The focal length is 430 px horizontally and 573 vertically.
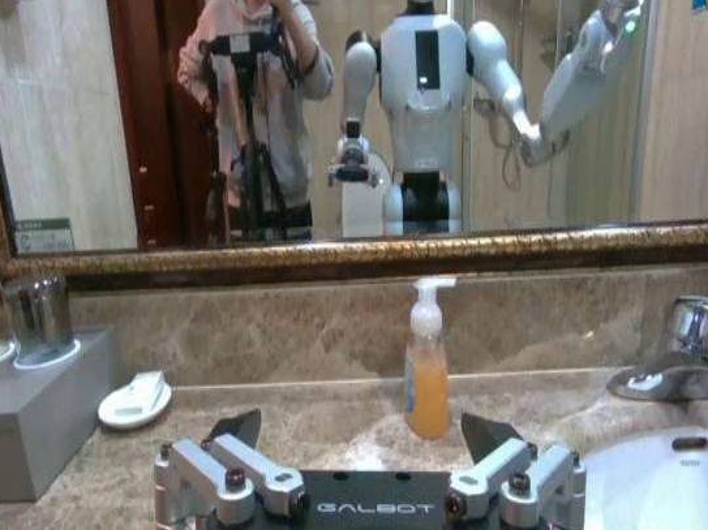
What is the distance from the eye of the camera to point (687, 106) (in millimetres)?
1848

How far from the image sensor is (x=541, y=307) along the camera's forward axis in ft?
2.12

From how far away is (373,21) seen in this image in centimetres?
264.3

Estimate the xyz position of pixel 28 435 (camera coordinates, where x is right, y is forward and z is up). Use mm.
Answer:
(-361, 451, -142)

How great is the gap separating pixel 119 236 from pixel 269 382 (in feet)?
2.60

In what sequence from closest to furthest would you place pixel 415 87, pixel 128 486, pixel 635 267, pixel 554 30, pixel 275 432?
pixel 128 486 < pixel 275 432 < pixel 635 267 < pixel 415 87 < pixel 554 30

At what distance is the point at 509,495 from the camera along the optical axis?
0.358 feet

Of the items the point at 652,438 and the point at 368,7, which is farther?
the point at 368,7

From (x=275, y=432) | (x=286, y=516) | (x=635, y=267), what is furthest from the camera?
(x=635, y=267)

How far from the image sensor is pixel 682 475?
0.47 meters

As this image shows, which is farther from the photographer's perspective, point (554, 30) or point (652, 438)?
point (554, 30)

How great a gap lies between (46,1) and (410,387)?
3.340ft

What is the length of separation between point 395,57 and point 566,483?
0.86 metres

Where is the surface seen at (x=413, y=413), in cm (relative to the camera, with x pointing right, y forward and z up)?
(7.6, 54.4, -14.3)

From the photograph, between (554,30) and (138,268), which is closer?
(138,268)

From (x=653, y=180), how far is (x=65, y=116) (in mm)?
2336

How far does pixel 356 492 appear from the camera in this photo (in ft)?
0.37

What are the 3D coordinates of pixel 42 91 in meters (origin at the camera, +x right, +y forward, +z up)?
(-0.685, 0.914, 0.285)

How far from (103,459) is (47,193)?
623 millimetres

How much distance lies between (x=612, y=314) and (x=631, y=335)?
43 millimetres

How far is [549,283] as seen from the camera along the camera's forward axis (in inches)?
25.24

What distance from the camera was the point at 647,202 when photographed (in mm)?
2072

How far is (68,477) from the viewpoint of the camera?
49.4 cm
